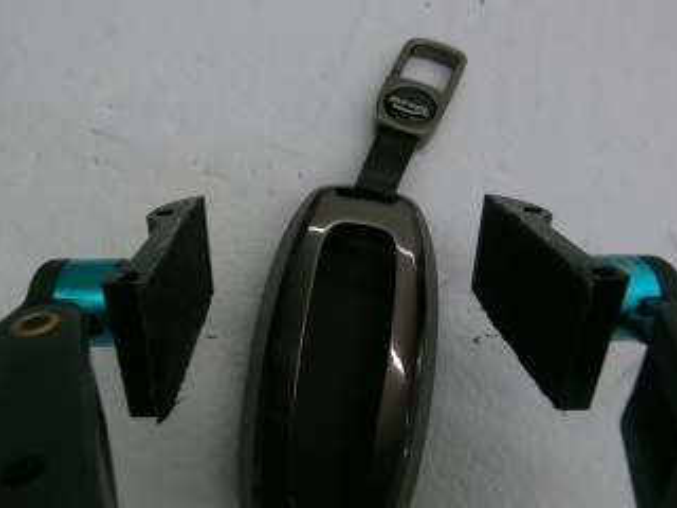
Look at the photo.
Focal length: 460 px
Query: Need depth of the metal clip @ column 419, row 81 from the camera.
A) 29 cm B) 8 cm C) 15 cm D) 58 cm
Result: C
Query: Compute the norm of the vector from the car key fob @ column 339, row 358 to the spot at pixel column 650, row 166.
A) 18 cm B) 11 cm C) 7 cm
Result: B
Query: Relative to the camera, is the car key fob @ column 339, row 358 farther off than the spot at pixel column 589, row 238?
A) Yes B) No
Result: B
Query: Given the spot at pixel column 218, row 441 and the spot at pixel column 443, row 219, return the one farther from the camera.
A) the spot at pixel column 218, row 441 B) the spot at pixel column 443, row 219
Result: B
